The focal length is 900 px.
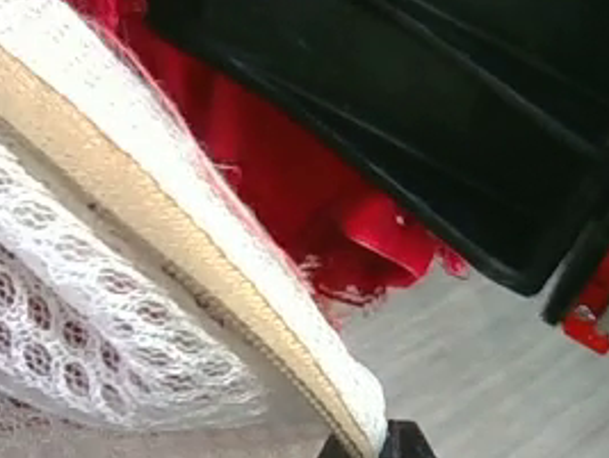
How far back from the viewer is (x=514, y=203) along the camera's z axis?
0.428 feet

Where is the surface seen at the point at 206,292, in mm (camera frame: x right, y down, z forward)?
(-12, 8, 111)

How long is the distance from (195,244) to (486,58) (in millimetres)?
49

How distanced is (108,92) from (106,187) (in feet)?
0.037

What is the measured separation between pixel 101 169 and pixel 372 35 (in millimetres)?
49

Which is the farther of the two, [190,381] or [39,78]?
[190,381]

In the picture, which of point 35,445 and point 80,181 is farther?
point 35,445

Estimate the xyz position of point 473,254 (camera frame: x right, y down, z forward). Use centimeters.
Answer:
(2.4, 0.4, 12.8)

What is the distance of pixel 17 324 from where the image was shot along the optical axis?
0.123 metres

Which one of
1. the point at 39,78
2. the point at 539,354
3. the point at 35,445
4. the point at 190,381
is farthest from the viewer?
the point at 539,354

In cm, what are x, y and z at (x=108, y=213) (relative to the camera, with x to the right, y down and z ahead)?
(-2.3, -0.2, 11.0)

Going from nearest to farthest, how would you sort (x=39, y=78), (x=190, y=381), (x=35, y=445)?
1. (x=39, y=78)
2. (x=190, y=381)
3. (x=35, y=445)

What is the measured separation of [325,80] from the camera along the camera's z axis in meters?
0.141

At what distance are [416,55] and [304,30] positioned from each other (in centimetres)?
1.9

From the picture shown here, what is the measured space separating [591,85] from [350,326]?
6.46 inches

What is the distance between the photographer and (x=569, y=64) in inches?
4.76

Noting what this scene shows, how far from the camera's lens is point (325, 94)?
14.2 cm

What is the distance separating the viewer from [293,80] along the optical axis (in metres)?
0.144

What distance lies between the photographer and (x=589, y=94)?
0.121 metres

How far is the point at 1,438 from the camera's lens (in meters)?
0.148

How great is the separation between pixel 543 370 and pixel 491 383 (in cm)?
2.6

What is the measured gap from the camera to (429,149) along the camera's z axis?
0.136 m

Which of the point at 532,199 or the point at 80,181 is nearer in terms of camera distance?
the point at 80,181
